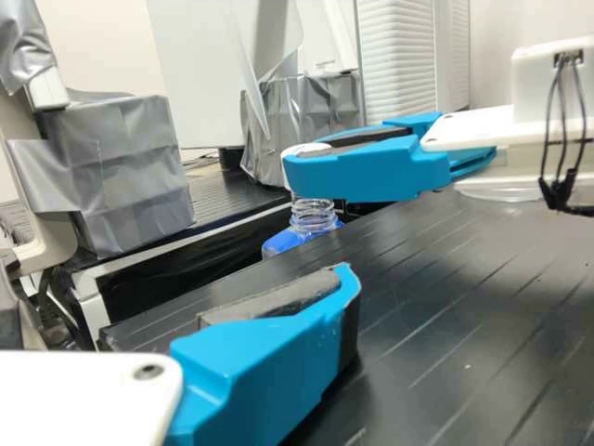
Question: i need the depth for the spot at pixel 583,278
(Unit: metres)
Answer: 0.191 metres

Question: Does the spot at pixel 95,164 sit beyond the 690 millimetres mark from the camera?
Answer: no

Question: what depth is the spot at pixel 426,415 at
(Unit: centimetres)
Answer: 12.6 centimetres

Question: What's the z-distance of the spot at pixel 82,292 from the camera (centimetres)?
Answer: 30.8 centimetres

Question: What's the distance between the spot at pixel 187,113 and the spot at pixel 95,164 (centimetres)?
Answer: 34.6 centimetres

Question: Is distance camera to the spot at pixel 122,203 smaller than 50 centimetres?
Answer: yes

